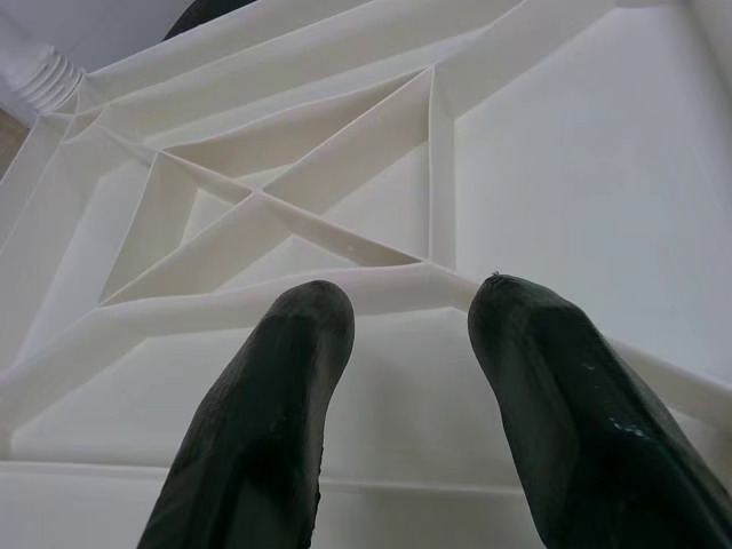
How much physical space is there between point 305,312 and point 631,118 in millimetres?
135

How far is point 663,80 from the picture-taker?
15.3 centimetres

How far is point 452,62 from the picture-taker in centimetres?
18.2

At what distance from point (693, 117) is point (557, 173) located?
42mm

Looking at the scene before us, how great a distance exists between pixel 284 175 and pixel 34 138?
203mm

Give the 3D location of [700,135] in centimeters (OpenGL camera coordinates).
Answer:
(9.9, 4.2, -13.9)

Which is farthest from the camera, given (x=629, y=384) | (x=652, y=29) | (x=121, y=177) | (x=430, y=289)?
(x=121, y=177)

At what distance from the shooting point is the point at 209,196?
0.225m

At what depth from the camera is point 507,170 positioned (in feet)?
0.538

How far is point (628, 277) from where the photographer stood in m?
0.128

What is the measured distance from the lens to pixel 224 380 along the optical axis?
67mm

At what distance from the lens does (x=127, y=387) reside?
174 millimetres

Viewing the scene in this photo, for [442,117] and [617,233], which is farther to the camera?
[442,117]

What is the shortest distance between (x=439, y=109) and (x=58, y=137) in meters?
0.248

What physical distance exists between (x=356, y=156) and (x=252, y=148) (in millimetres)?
61

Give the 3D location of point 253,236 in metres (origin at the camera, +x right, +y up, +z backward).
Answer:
(-0.047, 0.015, -0.182)

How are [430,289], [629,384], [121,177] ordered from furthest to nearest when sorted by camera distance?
[121,177]
[430,289]
[629,384]

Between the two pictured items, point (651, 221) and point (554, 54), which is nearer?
point (651, 221)

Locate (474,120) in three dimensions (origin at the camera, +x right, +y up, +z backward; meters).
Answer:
(0.040, 0.060, -0.181)

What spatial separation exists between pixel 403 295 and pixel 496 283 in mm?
40

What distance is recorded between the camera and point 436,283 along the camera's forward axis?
0.123 metres

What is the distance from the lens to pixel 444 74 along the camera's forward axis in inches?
7.21

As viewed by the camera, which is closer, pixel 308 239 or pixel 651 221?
pixel 651 221
